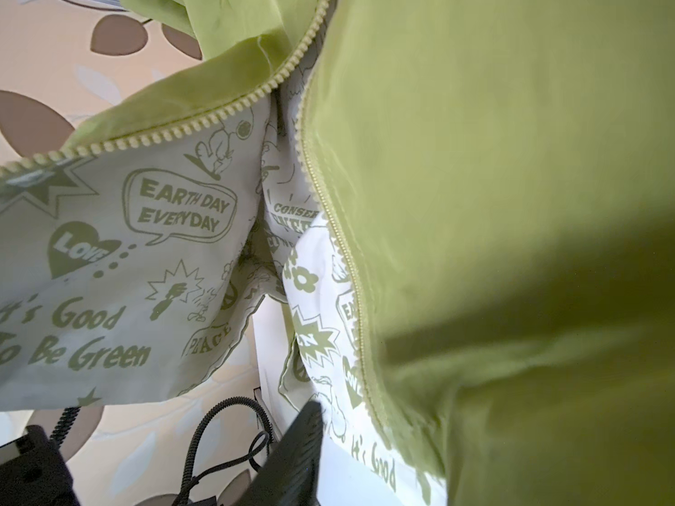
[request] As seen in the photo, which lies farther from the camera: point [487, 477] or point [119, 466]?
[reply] point [119, 466]
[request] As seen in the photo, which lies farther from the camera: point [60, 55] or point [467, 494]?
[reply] point [60, 55]
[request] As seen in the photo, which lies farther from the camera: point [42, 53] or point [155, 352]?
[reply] point [42, 53]
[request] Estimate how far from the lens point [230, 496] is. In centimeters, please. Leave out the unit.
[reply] 62.4
